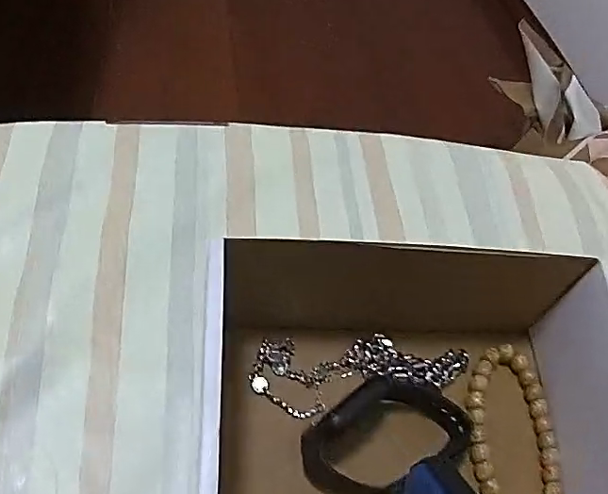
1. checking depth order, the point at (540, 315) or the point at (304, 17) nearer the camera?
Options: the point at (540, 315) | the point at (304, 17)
the point at (540, 315)
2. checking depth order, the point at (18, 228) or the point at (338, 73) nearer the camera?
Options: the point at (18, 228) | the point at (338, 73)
the point at (18, 228)
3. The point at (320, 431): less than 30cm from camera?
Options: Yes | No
Yes
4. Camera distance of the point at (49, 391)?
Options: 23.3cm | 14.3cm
23.3cm
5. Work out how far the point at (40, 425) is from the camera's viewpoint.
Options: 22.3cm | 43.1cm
22.3cm
